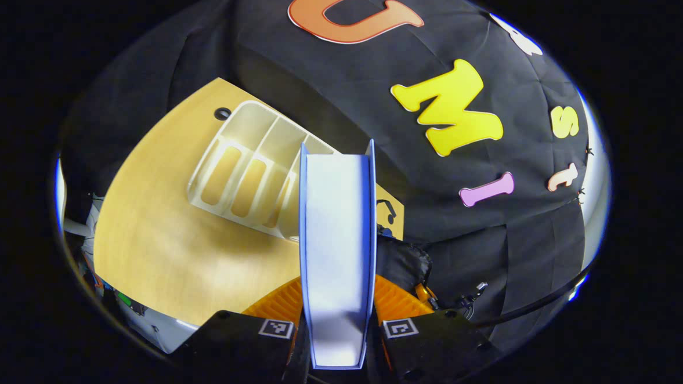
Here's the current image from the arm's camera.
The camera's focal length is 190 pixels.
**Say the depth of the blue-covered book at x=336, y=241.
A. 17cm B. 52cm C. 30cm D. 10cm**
D. 10cm

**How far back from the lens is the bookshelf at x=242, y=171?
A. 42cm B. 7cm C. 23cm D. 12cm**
A. 42cm

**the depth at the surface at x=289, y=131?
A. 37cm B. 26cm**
A. 37cm

